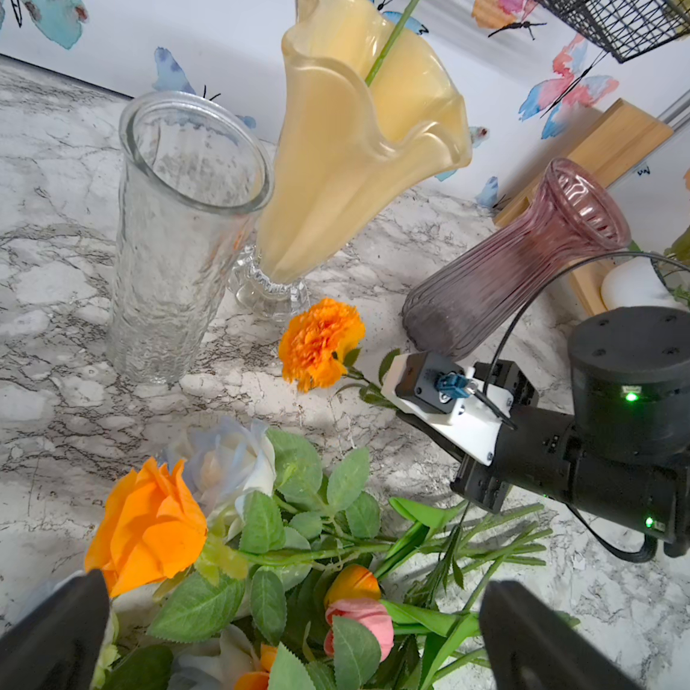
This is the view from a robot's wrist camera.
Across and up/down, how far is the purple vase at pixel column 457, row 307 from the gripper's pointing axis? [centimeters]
Right 17.6 cm, down 5.2 cm.

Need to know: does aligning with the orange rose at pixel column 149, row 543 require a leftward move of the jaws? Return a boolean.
True

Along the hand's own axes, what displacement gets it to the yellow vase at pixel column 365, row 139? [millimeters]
Right 42 mm, up 93 mm, forward 200 mm.

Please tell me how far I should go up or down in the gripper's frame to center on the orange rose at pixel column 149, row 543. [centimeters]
Down 7.7 cm.

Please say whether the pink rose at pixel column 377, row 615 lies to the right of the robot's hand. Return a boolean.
True

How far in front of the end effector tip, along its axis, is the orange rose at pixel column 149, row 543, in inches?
Roughly 3.2 in.

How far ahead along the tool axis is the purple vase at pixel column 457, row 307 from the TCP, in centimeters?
Roughly 34.9 cm.

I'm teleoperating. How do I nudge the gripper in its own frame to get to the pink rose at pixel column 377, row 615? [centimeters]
Right 5.0 cm, down 14.0 cm, forward 8.8 cm.

